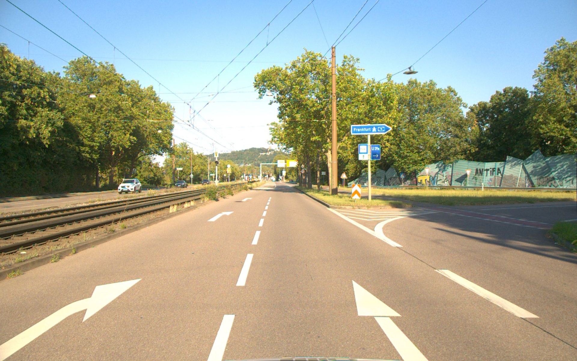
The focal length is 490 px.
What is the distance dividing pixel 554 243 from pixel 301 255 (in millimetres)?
7655

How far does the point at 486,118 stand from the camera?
79302 millimetres

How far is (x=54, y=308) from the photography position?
5.85 metres

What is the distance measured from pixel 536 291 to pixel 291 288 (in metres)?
3.58

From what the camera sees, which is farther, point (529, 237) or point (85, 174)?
point (85, 174)

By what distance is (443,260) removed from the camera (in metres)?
9.68

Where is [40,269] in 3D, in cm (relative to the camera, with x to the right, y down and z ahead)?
(-425, 148, 817)

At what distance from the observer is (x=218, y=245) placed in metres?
11.5

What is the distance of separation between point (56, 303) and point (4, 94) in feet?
161

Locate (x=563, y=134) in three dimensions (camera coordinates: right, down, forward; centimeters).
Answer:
(3295, -502, 5904)

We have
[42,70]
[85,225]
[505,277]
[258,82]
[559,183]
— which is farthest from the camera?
[559,183]

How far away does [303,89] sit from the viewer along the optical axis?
142ft

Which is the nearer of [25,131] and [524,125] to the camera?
[25,131]

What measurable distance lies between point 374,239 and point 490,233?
16.1 ft

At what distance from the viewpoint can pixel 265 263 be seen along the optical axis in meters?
8.90

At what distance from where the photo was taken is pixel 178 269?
27.6 feet

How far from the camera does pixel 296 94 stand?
42879 millimetres

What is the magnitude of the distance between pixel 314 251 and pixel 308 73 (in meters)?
33.9

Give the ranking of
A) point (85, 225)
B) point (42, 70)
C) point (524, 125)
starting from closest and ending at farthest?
point (85, 225)
point (42, 70)
point (524, 125)

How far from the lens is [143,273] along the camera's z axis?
8.05 meters

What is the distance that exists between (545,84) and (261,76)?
34.3 metres

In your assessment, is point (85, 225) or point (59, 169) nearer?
point (85, 225)

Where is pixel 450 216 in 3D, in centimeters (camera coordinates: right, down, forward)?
(738, 172, 2270)
